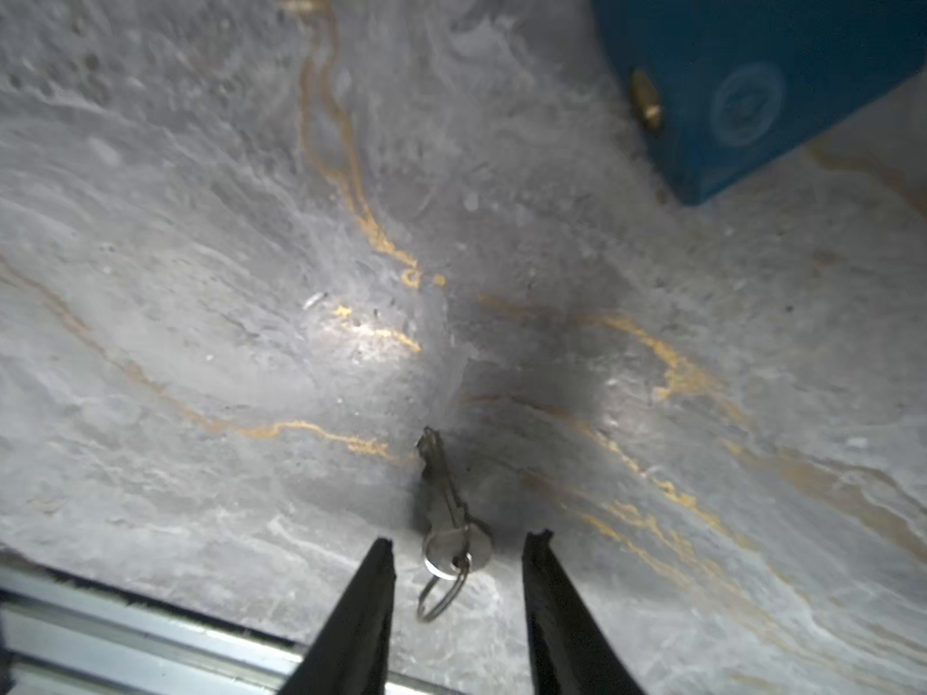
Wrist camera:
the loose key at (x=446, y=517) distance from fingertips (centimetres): 1.1
